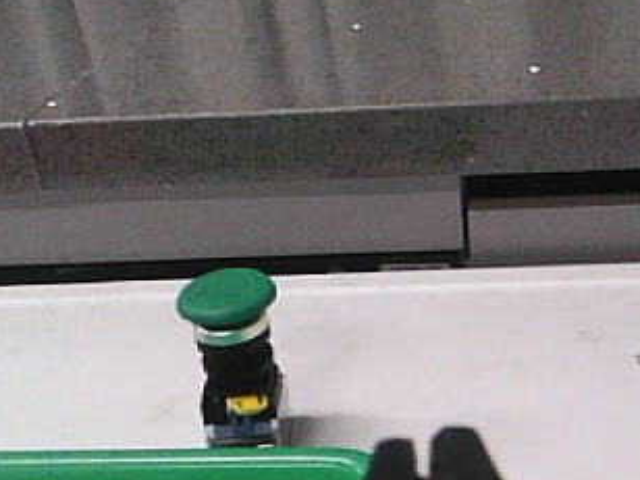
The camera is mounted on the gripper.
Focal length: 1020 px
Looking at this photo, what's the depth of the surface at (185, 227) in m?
0.577 m, roughly.

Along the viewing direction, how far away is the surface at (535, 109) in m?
I'd estimate 0.497 m.

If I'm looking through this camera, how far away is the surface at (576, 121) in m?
About 0.496 m from the camera.

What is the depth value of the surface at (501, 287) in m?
0.530 m.

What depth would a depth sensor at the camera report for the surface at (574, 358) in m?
The surface at (574, 358) sits about 0.463 m away.

